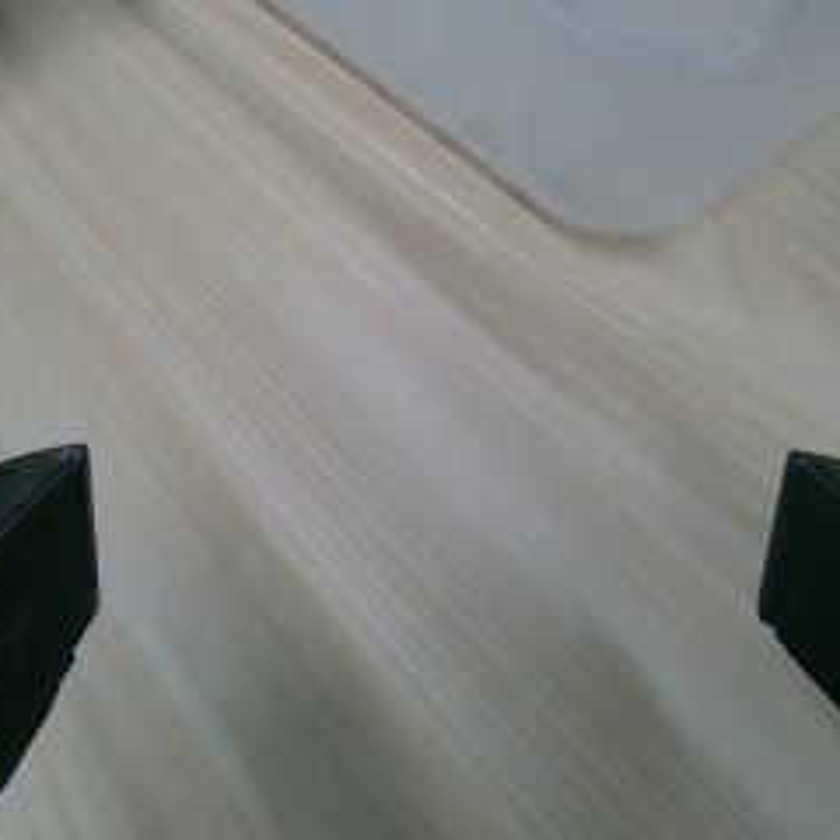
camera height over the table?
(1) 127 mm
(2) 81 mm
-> (1)
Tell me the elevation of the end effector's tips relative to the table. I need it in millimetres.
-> 27 mm.
